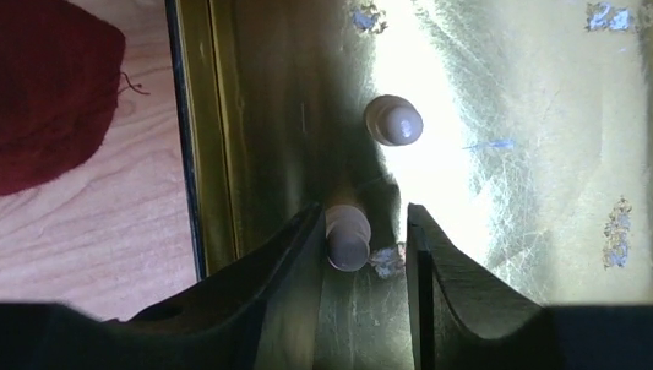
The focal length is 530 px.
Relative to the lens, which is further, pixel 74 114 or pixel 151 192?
pixel 151 192

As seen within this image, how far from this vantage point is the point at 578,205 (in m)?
0.17

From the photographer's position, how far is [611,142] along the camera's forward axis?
166mm

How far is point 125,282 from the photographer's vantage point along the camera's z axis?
176 millimetres

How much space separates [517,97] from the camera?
0.16 m

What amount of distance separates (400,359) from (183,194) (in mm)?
88

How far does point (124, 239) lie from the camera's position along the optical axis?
0.17 meters

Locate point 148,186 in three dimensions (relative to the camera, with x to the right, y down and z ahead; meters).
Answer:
(-0.054, 0.000, 0.170)

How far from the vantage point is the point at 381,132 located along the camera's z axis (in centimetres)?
15.9

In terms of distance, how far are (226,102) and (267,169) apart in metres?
0.02

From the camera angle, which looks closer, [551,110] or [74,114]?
[74,114]

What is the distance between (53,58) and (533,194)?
0.14m

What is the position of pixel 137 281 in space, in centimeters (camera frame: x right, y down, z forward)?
(-5.8, 3.0, 17.5)

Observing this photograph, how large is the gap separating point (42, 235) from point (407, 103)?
11.9 centimetres

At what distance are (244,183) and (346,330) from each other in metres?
0.06

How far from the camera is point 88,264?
17.4 cm

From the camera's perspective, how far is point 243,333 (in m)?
0.07

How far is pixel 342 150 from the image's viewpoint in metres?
0.17

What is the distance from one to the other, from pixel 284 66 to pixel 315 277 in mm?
67

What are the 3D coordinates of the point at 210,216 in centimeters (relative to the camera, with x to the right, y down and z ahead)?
(-3.4, 0.9, 16.4)
